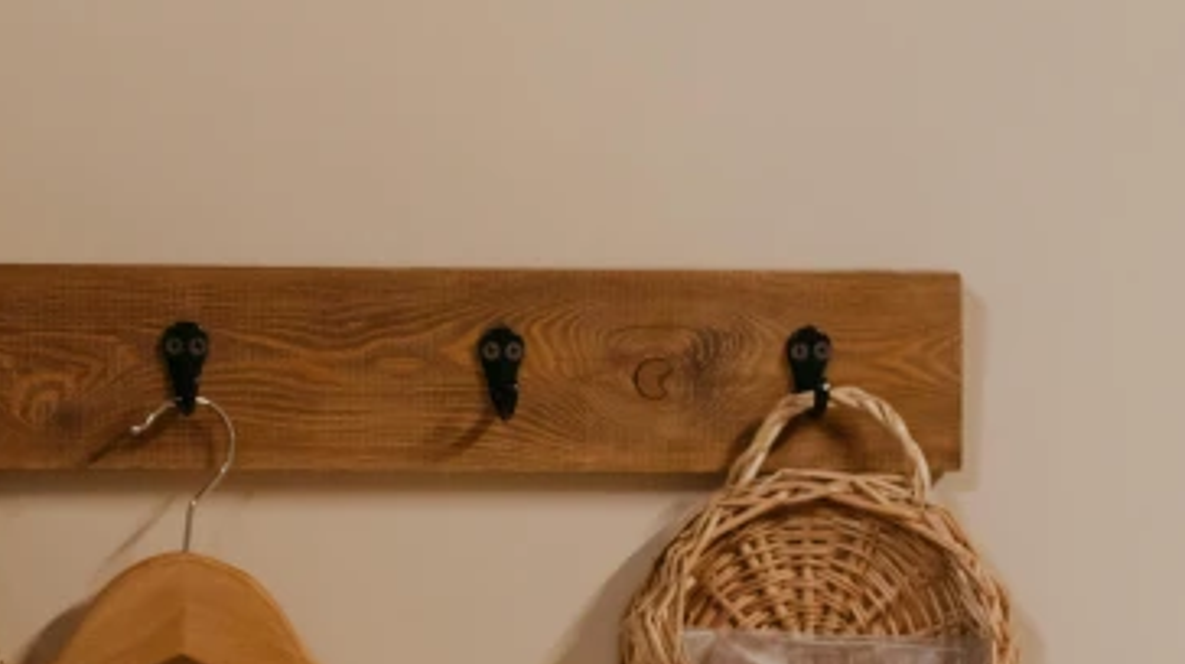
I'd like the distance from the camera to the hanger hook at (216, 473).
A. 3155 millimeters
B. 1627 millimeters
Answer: B
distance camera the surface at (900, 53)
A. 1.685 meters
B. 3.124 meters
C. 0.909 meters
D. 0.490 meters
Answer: A
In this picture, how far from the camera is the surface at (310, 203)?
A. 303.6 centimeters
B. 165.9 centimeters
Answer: B
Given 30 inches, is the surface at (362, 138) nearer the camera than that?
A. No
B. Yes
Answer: A
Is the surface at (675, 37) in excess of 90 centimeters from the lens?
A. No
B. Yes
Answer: B
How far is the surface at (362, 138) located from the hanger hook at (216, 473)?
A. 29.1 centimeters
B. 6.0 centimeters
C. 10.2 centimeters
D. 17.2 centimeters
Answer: D
